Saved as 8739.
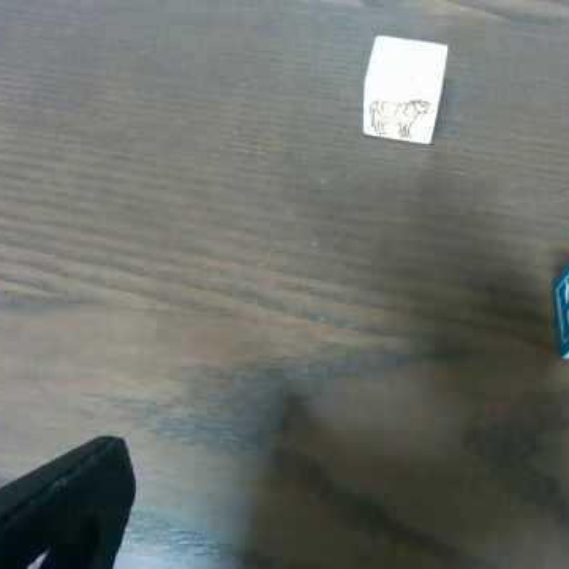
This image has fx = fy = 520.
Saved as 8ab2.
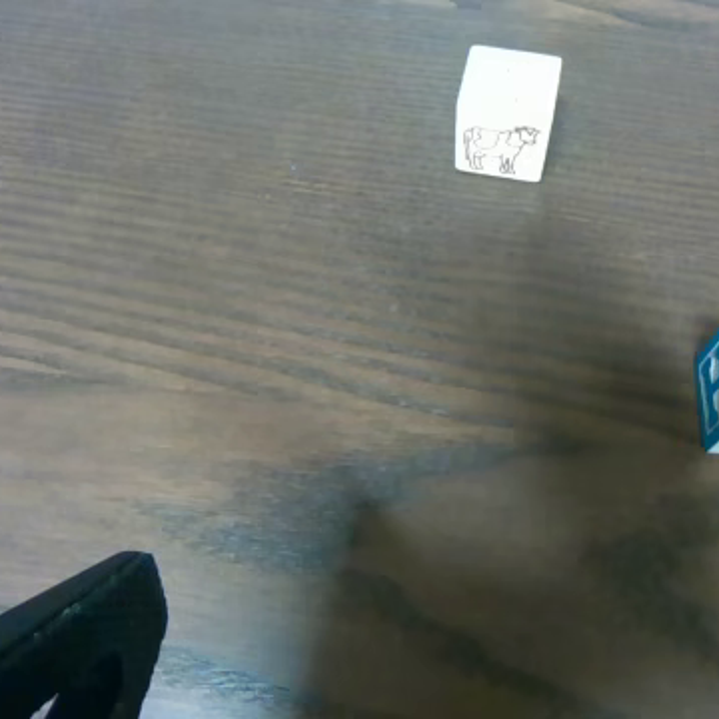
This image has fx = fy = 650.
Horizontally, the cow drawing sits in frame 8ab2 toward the right.
